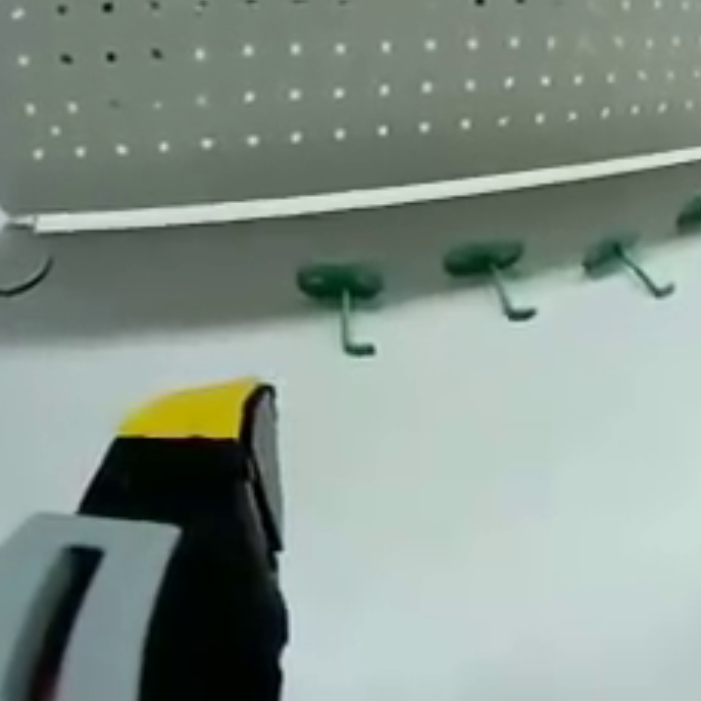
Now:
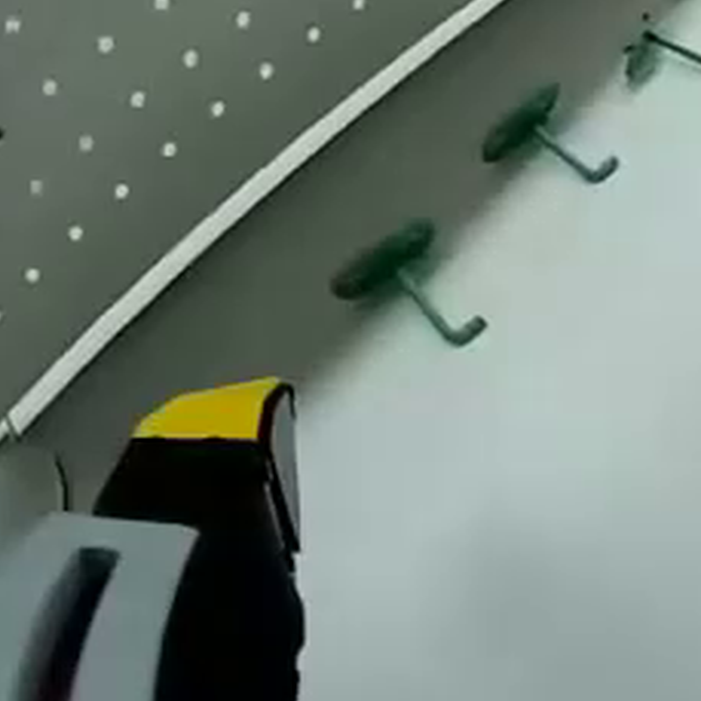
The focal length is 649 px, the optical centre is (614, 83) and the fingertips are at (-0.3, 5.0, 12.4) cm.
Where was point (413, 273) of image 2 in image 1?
[352, 303]
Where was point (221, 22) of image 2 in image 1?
[324, 86]
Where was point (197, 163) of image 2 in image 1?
[265, 162]
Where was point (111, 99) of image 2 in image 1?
[233, 87]
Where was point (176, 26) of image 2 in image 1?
[295, 69]
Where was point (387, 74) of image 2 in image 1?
[420, 190]
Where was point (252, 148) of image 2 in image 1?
[306, 179]
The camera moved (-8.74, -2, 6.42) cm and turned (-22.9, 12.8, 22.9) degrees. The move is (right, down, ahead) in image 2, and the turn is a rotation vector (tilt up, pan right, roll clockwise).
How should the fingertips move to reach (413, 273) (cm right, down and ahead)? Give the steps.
Same point in image 1: (352, 303)
Lens distortion: large, but it mostly cancels out here
Without the rotation = (352, 303) rotated by (22.9, -12.8, -22.9) degrees = (261, 164)
Shift in x = 261 − 413 = -152 px
Pixels from centre = 261 − 614 = -353 px
Depth = (focal length × move right − pixels from centre × move ahead) / shift = (649 × (-8.74) − (-353) × 6.42) / (-152) = (-5672.26 − (-2266.26)) / (-152) = -3406 / (-152) = 22.4 cm
Right of the camera ≈ -7.4 cm
Down from the camera ≈ 7.0 cm
From the fingertips = (right, down, depth) − fingertips = (-7.4, 7.0, 22.4) − (-0.3, 5.0, 12.4) = (-7.1, 2.0, 10.0) cm
If I closed now, would that point be between the fingertips? no
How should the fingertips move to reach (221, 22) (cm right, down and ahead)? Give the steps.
Same point in image 1: (324, 86)
Lens distortion: too large to triangulate
Depth ≈ 20.9 cm
Right of the camera ≈ -14.6 cm
Down from the camera ≈ -2.3 cm
From the fingertips = (right, down, depth) − fingertips = (-14.6, -2.3, 20.9) − (-0.3, 5.0, 12.4) = (-14.3, -7.3, 8.5) cm
If I closed now, would that point be between the fingertips? no
